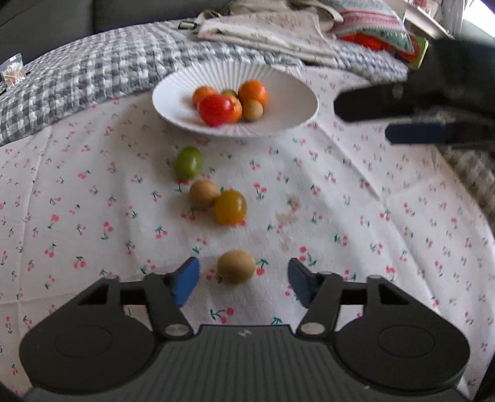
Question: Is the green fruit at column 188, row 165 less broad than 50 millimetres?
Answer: Yes.

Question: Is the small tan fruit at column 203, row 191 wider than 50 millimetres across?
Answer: No.

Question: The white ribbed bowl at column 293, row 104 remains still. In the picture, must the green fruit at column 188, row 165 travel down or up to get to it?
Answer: up

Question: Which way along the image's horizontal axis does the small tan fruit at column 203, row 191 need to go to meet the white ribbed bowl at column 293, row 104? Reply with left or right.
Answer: right

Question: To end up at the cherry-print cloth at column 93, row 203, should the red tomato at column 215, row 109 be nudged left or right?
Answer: left

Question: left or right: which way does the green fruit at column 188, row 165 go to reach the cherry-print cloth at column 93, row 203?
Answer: left

